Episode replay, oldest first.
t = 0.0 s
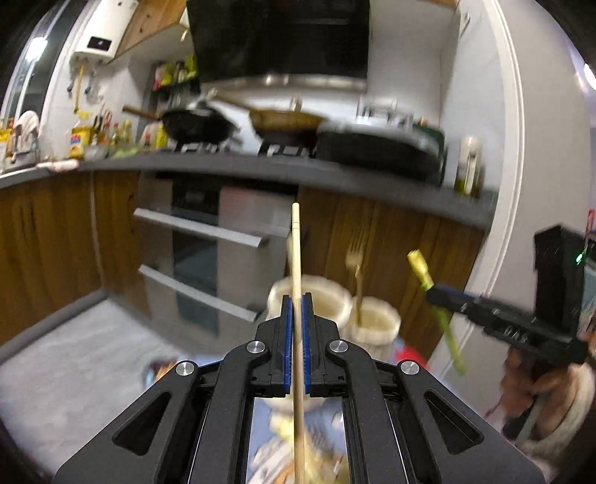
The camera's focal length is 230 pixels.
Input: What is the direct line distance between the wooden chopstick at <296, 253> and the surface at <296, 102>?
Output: 759 millimetres
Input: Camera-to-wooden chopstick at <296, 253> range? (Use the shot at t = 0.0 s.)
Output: 147 millimetres
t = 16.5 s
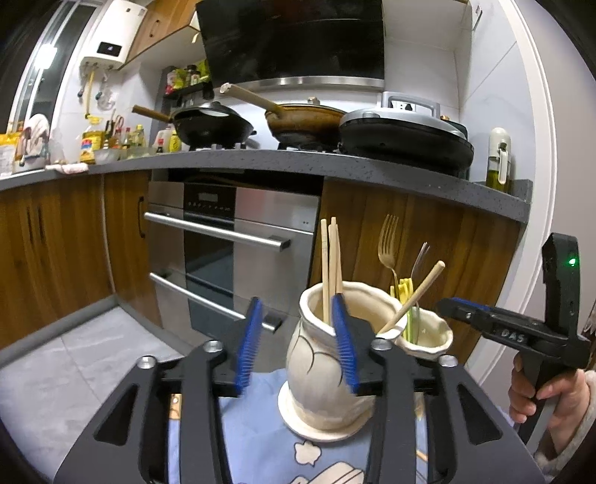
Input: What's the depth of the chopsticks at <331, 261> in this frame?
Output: 196 millimetres
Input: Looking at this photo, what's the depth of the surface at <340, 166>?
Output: 392 millimetres
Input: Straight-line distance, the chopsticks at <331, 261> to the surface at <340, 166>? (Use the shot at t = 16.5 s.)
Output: 255 millimetres
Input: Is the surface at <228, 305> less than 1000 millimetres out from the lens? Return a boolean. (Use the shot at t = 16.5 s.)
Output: true
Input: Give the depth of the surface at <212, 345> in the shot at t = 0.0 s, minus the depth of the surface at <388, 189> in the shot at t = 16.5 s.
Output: 339 millimetres
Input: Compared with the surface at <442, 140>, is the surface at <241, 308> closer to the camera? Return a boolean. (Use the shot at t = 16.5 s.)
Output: false
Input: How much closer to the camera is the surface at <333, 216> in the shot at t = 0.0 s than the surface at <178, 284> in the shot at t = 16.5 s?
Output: 189 millimetres
